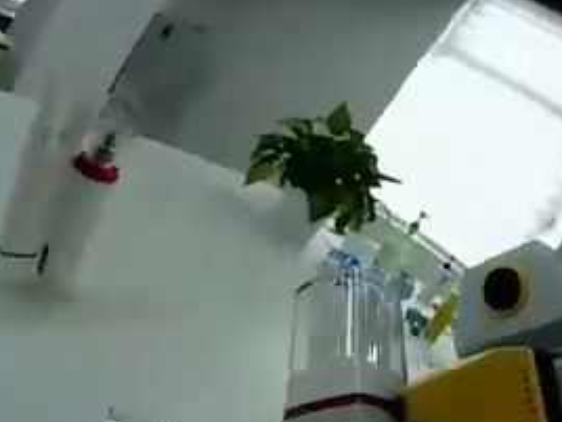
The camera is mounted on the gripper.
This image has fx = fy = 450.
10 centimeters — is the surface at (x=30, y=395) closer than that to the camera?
no
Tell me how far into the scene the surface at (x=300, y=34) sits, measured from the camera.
Around 295.6 centimeters.
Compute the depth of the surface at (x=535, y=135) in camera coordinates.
The camera is 225.3 centimeters from the surface at (x=535, y=135).
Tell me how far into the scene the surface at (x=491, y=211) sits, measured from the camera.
The surface at (x=491, y=211) sits about 231.1 centimeters away.
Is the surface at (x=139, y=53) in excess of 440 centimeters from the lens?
no
